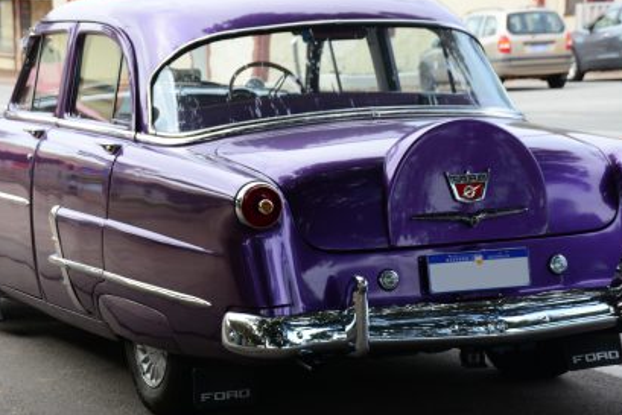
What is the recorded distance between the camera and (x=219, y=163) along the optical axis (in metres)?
5.78

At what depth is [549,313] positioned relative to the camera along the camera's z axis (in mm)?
5622

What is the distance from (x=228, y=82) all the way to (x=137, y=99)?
1.33ft

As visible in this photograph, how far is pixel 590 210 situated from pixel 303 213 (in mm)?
1138

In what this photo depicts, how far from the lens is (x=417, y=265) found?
5.60 m

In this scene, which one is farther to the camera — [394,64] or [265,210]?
[394,64]

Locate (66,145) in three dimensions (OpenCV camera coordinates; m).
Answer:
(-1.04, -0.27, 6.80)

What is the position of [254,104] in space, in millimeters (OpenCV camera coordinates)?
(-227, -418, 6458)

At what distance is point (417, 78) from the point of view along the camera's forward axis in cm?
689

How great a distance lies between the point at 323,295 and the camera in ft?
18.0

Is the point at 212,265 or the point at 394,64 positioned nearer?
the point at 212,265

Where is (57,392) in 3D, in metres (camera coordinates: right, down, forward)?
(-1.10, 0.80, 6.92)

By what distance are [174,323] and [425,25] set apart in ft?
6.49

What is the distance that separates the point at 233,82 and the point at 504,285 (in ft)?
5.23

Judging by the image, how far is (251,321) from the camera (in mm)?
5394

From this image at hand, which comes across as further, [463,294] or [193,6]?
[193,6]

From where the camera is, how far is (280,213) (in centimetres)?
545

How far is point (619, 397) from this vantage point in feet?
21.7

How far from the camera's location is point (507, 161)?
5.72 m

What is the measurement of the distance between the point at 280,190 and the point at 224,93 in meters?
1.16

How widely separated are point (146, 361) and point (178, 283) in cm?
74
